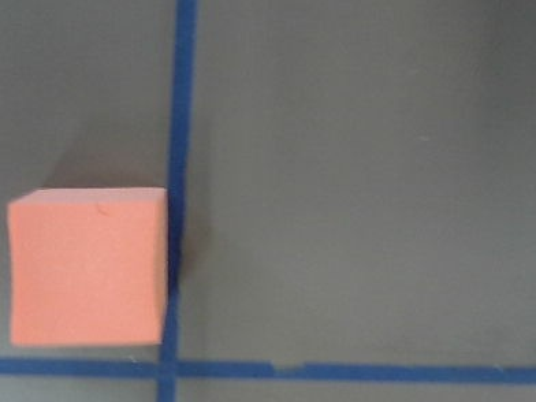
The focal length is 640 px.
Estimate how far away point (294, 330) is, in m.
0.32
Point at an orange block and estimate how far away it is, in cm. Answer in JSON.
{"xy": [89, 245], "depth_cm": 25.4}
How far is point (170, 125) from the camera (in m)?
0.30
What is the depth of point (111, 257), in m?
0.26
